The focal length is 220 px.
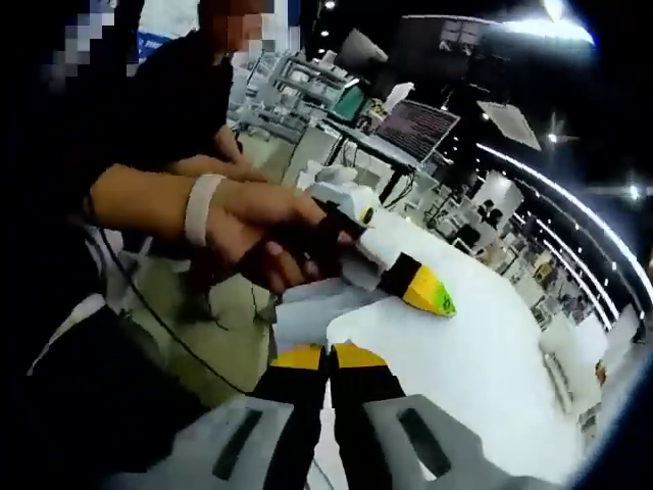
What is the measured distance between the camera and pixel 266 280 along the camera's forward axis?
0.594 ft

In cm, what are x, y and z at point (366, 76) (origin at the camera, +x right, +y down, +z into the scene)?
(28.0, -121.2, 114.1)

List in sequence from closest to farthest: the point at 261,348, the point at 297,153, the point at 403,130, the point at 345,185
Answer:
1. the point at 345,185
2. the point at 403,130
3. the point at 261,348
4. the point at 297,153

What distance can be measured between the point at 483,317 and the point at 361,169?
5.634 ft

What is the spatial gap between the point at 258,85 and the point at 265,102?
55.1 centimetres

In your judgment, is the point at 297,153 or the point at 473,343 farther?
the point at 297,153

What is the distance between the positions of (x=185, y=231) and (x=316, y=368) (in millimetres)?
156

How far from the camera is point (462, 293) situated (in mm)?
382

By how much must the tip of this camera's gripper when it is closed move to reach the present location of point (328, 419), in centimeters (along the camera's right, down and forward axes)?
(-1.1, 6.4, -1.3)

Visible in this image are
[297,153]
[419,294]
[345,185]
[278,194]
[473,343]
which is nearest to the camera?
[419,294]

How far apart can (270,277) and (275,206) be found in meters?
0.060

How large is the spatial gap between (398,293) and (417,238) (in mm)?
405

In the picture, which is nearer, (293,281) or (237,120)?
(293,281)

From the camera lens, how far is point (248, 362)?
76.7 cm

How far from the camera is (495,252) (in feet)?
8.557

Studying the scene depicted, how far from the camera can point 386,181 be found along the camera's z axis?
188.4 centimetres

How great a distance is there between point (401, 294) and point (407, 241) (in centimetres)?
33.6

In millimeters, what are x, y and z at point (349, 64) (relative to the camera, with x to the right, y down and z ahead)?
(150, -1228, 1048)

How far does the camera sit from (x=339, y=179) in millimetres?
216

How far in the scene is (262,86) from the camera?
3.027 meters

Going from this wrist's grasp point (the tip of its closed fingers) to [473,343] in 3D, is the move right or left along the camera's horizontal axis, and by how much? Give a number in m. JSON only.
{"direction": "right", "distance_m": 0.212}

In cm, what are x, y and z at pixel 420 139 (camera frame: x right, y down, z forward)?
(31.8, -36.8, 61.3)

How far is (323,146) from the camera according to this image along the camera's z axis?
165.7cm

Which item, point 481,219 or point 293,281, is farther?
point 481,219

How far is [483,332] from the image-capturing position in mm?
287

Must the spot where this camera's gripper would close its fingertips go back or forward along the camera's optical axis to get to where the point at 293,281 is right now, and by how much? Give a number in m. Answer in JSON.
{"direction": "forward", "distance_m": 0.052}

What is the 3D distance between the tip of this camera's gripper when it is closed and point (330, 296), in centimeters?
4.5
